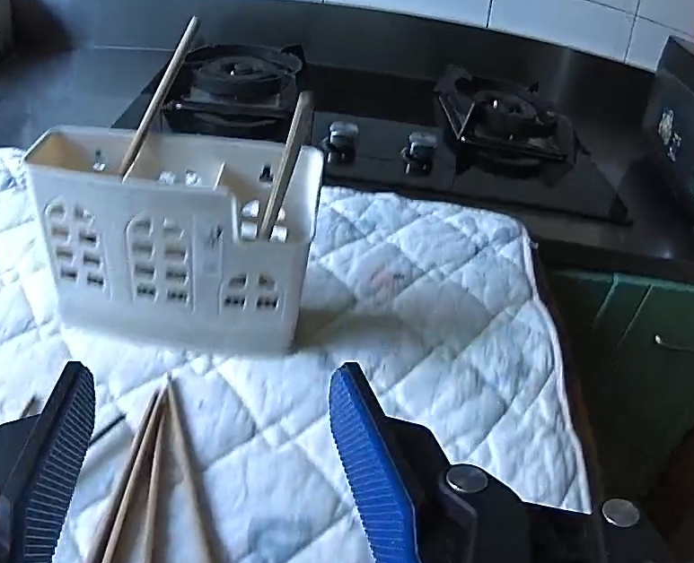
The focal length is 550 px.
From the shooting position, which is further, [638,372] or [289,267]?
[638,372]

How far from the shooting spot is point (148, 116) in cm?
34.0

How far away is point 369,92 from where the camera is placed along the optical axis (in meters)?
0.92

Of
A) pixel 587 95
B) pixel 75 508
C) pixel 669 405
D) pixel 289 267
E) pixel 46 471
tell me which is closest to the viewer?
pixel 46 471

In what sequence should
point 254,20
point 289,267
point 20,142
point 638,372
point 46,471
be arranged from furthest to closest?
point 254,20
point 638,372
point 20,142
point 289,267
point 46,471

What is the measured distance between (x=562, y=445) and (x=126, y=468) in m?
0.31

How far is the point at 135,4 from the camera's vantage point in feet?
3.04

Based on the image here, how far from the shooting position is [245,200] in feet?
1.25

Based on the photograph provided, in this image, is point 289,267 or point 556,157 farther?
point 556,157

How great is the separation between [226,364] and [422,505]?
32.9cm

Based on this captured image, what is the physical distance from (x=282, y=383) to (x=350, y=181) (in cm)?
35.2

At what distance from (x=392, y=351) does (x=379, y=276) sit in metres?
0.09

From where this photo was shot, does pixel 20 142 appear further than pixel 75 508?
Yes

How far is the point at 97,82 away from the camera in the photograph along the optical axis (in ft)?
2.69

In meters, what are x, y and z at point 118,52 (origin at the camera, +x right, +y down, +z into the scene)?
(-0.437, -0.456, 0.958)

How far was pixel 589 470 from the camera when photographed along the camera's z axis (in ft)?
1.24

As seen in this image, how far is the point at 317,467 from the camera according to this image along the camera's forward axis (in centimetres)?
34.6

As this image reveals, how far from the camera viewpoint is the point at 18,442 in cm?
8.2

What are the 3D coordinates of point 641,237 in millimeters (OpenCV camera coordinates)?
(418, -51, 695)

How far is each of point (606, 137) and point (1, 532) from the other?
1082 millimetres

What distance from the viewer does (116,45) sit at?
97.5 centimetres

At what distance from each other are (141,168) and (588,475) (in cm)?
39.8

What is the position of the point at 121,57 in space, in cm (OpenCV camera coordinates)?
(-41.7, -43.1, 93.2)
